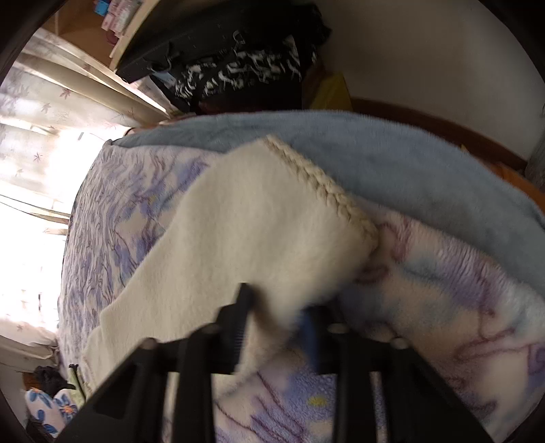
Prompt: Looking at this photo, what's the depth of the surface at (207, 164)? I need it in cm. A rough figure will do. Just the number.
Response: 19

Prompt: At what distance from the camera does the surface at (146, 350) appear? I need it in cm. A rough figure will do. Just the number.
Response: 6

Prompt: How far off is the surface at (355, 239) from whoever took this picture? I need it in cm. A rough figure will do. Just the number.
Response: 10

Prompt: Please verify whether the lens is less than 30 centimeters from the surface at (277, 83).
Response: No

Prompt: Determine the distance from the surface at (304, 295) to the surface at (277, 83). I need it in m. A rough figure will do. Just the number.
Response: 0.54

